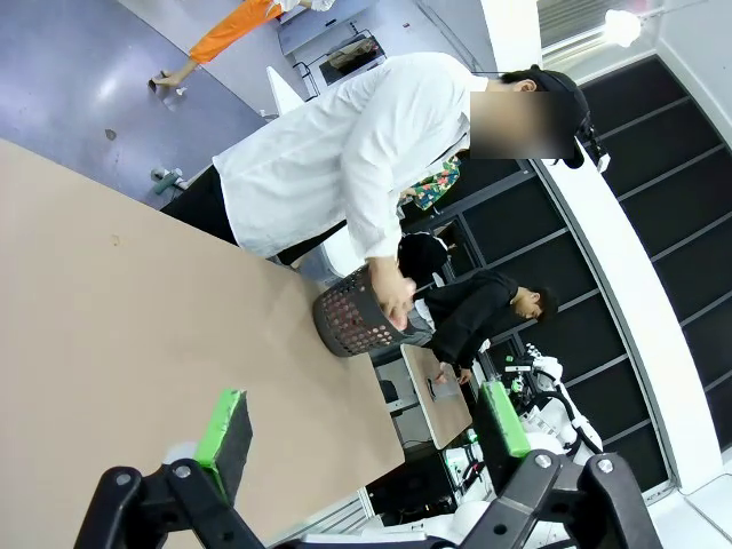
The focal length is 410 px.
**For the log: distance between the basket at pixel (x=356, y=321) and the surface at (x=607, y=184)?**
3.64 m

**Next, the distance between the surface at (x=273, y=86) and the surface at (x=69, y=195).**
1.49 m

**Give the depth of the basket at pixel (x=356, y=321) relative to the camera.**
1.05 m

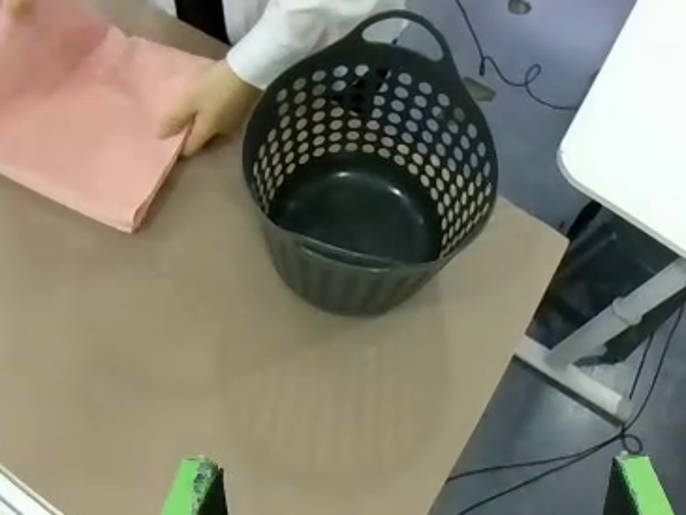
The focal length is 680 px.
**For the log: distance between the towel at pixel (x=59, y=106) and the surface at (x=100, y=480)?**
0.45 m

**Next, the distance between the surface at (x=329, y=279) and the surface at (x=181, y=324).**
0.21 m

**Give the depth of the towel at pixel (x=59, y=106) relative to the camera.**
0.79 m

